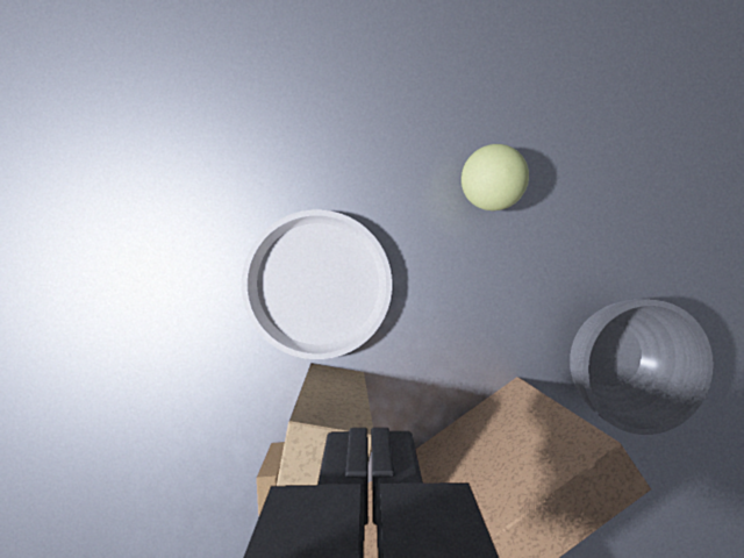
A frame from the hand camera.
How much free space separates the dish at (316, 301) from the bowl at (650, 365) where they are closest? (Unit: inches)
5
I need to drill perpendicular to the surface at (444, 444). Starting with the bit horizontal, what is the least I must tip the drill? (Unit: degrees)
0
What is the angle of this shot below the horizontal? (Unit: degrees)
86
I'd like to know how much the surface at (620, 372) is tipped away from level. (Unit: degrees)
0
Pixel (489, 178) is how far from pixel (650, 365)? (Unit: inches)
7
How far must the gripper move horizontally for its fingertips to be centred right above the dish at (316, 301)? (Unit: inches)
2
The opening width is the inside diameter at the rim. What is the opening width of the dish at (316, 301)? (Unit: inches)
4
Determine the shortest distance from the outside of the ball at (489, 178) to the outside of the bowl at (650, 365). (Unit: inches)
4
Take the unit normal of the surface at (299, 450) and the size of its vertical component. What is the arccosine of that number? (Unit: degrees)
0
